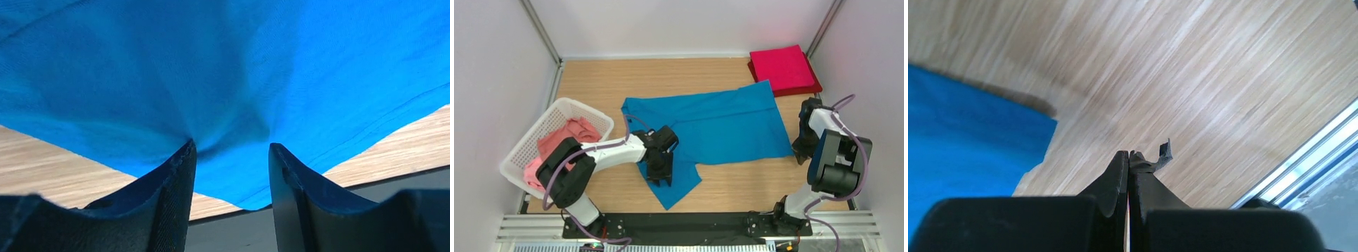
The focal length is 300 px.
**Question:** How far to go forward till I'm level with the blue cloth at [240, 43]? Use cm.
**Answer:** ~0.8 cm.

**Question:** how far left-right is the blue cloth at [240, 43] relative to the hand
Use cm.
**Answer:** Right: 0.3 cm.

